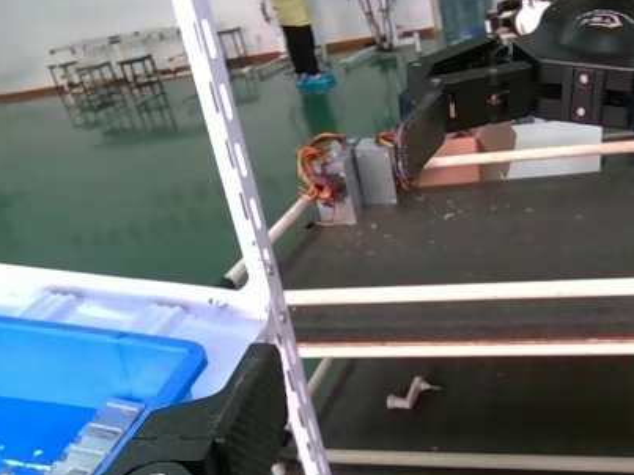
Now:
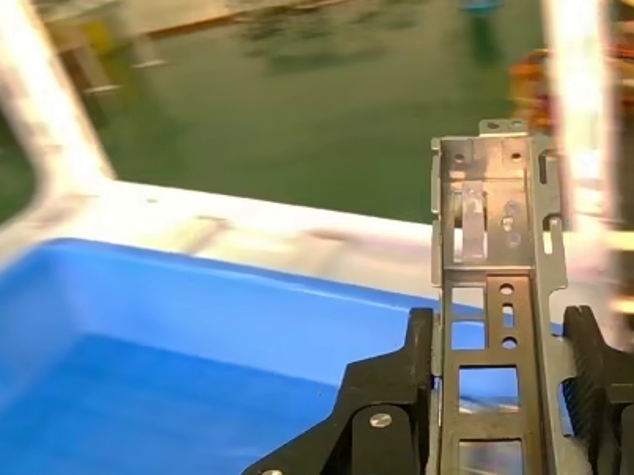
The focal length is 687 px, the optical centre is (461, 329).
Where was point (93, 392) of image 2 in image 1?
out of view
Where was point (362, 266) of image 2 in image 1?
[84, 314]
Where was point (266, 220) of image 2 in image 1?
[10, 281]
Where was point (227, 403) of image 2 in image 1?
out of view
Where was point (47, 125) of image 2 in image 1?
out of view
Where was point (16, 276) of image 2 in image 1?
out of view
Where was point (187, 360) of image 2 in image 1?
out of view
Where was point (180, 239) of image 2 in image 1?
out of view
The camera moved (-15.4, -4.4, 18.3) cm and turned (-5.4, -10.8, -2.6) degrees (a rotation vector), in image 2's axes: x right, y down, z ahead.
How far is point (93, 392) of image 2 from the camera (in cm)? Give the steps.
In image 1: out of view, so can't triangulate
Estimated depth ≈ 42.0 cm
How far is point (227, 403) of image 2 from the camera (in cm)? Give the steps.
In image 1: out of view, so can't triangulate
Estimated depth ≈ 41.0 cm
